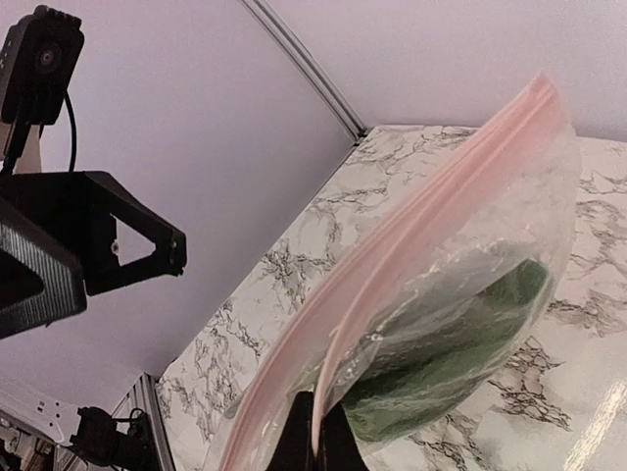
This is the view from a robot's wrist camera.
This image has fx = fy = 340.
closer to camera (the spot at (x=229, y=190) vs the spot at (x=91, y=151)): The spot at (x=91, y=151).
the spot at (x=100, y=174)-the spot at (x=397, y=120) closer to camera: The spot at (x=100, y=174).
the spot at (x=388, y=104) or the spot at (x=488, y=434) farther away: The spot at (x=388, y=104).
